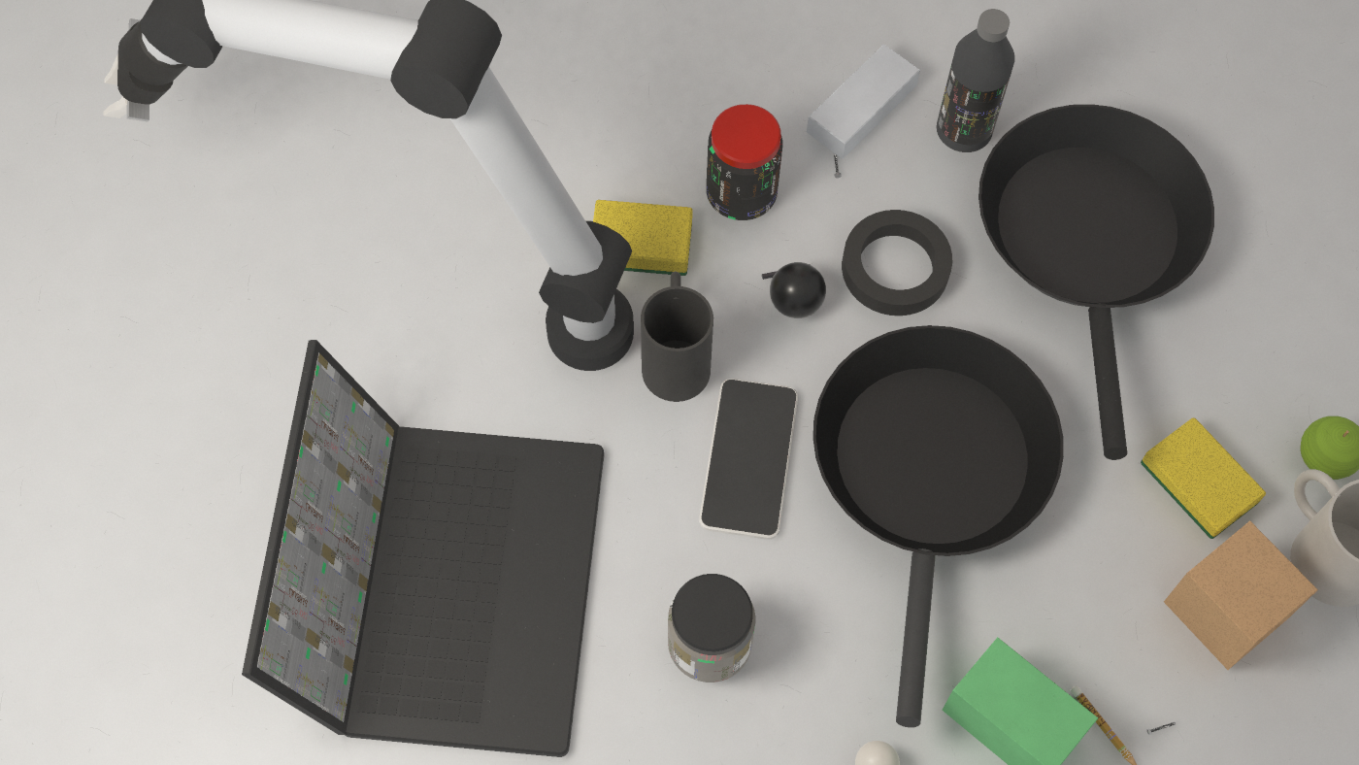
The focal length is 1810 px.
For this image, determine the depth of the mug located at (1322,543). Round it.
1.6m

How far is the sponge located at (650,234) to the mug located at (1322,543)? Round it.
0.7m

Depth of the point at (608,33) from the viewer? Round it.
2.0m

What distance is the sponge located at (650,234) from the camera at? Round it.
1.8m

Next, the distance between the point at (427,437) and the box located at (1239,594). Round it.
0.8m

Camera distance of the point at (1110,165)? Round it.
1.9m

Is the point at (696,721) out past 4m from the camera? (Y/N)
N

Is the box located at (1239,594) less than 0.9m from the camera? (Y/N)
N

